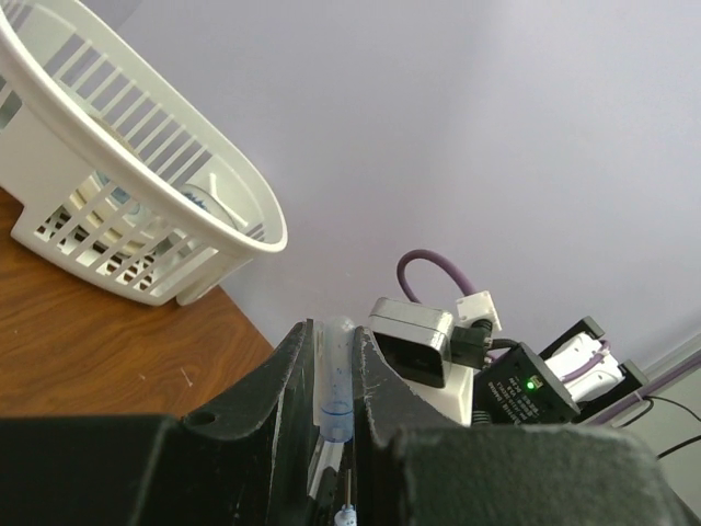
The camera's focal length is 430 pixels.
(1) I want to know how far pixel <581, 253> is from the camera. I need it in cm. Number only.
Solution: 69.9
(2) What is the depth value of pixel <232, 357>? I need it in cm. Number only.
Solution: 60.2
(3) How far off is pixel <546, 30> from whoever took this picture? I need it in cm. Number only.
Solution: 64.5
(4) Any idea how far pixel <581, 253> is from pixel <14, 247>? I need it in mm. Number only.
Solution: 760
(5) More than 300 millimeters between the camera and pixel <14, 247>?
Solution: yes
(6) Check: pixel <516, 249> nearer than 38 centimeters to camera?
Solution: no
